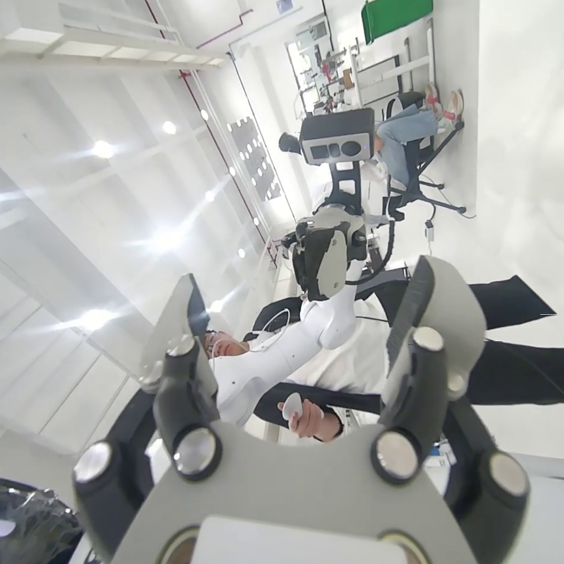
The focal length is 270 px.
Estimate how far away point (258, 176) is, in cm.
691.5
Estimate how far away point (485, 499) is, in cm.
6.1
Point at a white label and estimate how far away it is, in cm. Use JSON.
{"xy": [240, 558], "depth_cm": 4.5}
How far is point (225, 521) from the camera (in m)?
0.05
